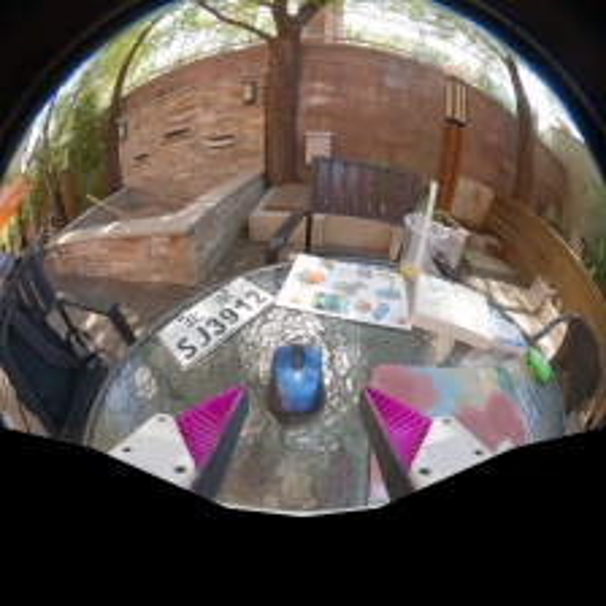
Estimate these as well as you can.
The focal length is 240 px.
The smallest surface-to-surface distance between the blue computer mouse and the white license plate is 7.9 cm.
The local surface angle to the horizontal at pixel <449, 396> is 1°.
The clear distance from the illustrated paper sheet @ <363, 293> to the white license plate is 0.9 cm.
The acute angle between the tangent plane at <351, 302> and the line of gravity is 88°.
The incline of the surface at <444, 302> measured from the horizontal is 2°.
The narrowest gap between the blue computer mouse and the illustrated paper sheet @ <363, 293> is 8.6 cm.
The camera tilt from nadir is 49°.
